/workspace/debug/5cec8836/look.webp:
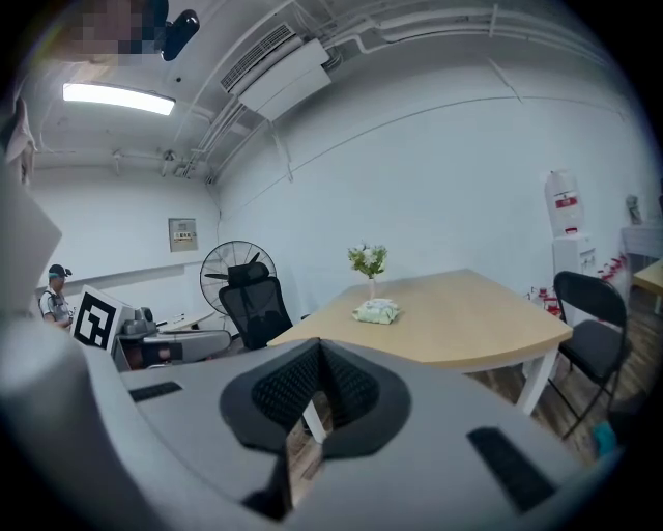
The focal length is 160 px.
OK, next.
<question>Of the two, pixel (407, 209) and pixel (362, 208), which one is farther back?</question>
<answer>Pixel (362, 208)</answer>
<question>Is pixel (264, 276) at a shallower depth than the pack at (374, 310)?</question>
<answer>Nope</answer>
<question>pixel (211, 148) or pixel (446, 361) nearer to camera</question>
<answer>Pixel (446, 361)</answer>
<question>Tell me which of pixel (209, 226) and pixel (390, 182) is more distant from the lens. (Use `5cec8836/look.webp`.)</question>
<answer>Pixel (209, 226)</answer>
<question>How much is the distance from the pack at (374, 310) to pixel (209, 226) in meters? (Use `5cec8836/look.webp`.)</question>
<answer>About 2.96 m</answer>
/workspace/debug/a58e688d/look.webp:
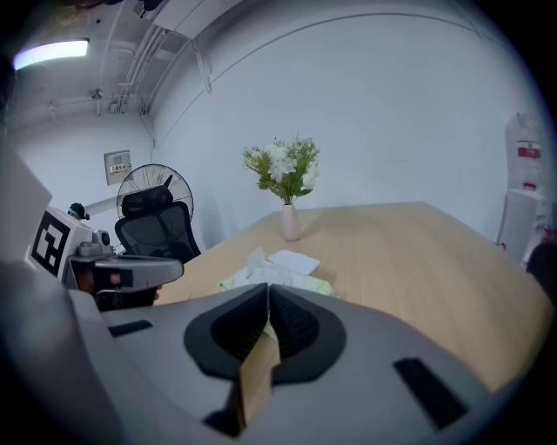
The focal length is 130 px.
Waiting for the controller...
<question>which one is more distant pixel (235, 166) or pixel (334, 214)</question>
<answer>Pixel (235, 166)</answer>
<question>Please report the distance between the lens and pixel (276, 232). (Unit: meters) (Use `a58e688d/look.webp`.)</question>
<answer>About 0.56 m</answer>
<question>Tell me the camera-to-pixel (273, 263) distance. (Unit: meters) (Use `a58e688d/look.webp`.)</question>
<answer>About 0.23 m</answer>
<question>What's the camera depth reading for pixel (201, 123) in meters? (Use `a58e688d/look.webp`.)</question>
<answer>About 1.06 m</answer>
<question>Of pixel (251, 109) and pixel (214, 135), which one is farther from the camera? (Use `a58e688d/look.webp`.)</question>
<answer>Pixel (214, 135)</answer>
